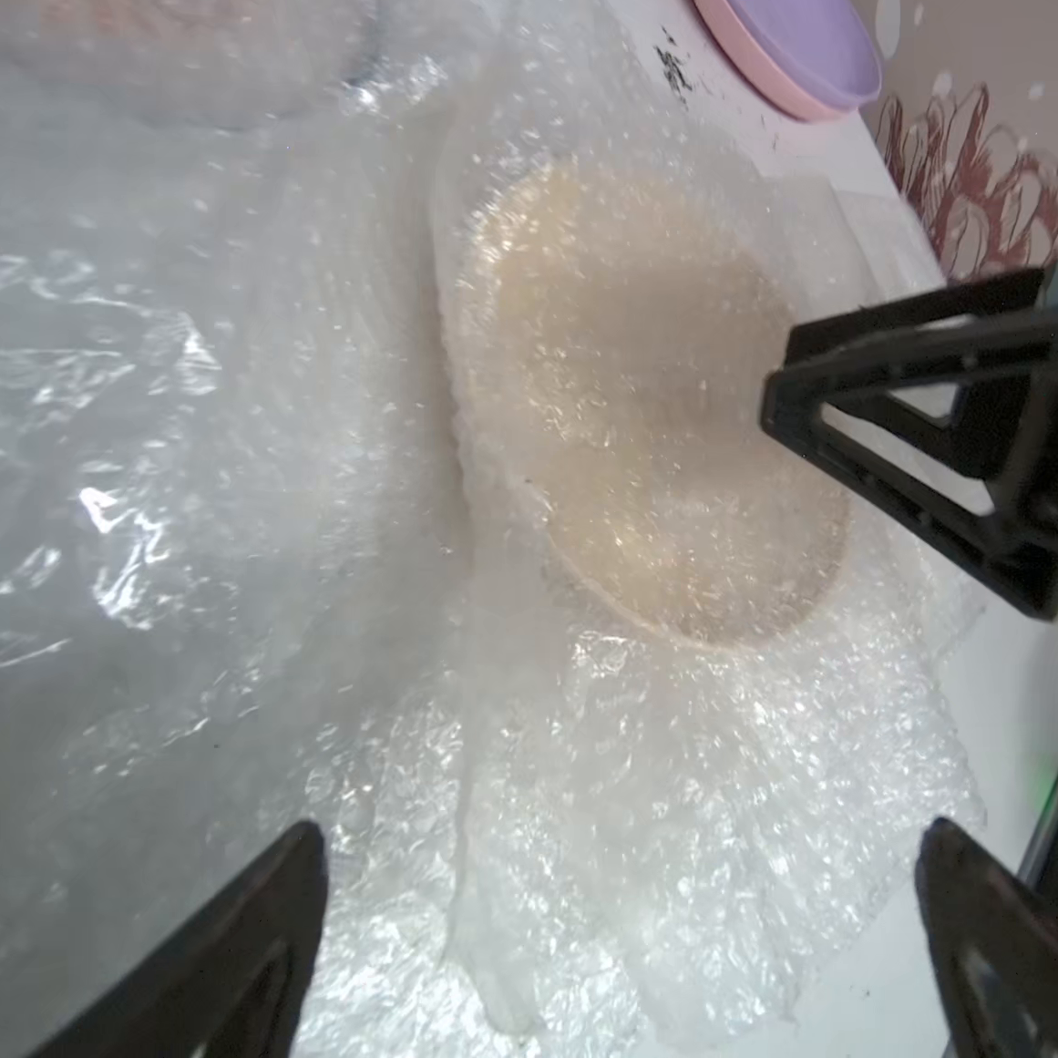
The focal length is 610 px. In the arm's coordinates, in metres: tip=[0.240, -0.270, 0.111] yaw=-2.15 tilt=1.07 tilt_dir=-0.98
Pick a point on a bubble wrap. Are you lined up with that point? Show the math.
Bubble wrap: pixel (108, 508)
Spot straight below the gripper: (410, 840)
Gap right in the picture ~ -0.087 m
Gap up in the picture ~ 0.069 m
Picture right, in the arm's axes = (cos(yaw), sin(yaw)) = (cos(-2.15), sin(-2.15)) = (-0.547, -0.837)
Picture up, in the arm's axes = (-sin(yaw), cos(yaw)) = (0.837, -0.547)
Move = gap right * picture right + gap up * picture up = -0.087 * (-0.547, -0.837) + 0.069 * (0.837, -0.547) = (0.105, 0.035) m
Goal = tip + move = (0.240, -0.270) + (0.105, 0.035) = (0.345, -0.235) m
Length of the move = sqrt(0.105**2 + 0.035**2) = 0.111 m
Lined up (within 0.02 m)? 0.111 >= 0.02, so no
